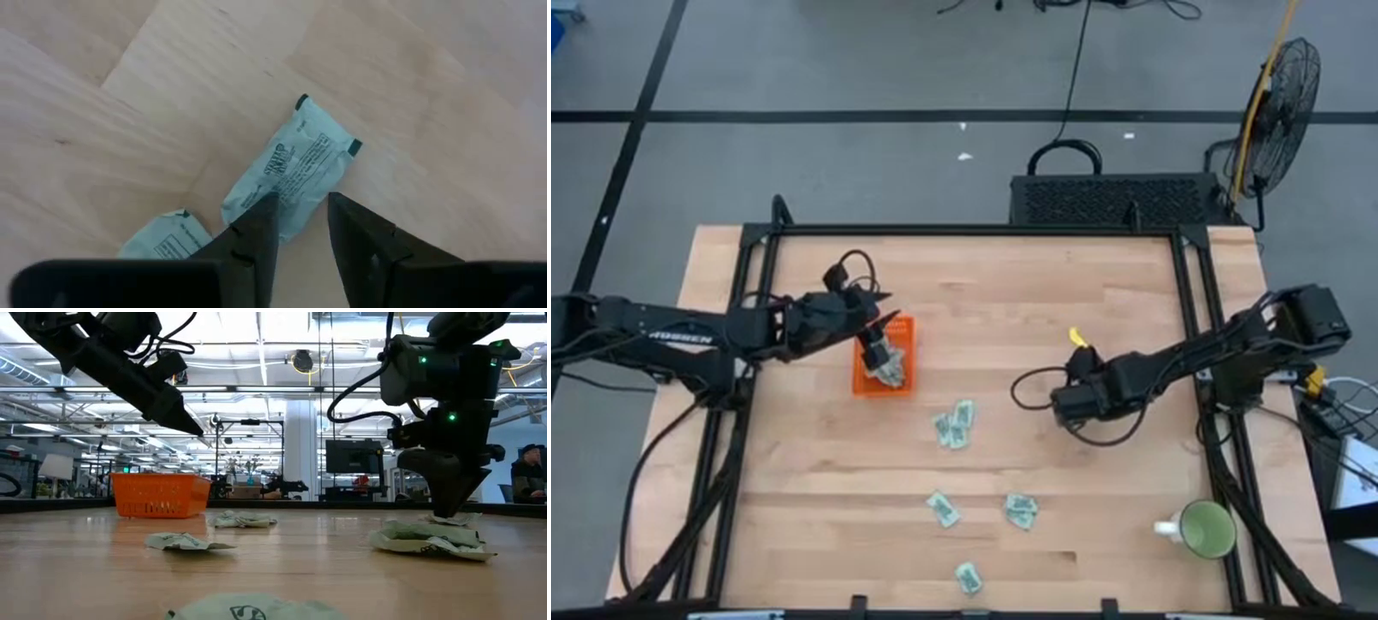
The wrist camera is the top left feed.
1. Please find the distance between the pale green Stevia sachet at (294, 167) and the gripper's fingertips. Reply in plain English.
Right now, the pale green Stevia sachet at (294, 167) is 1.5 cm from the gripper tips.
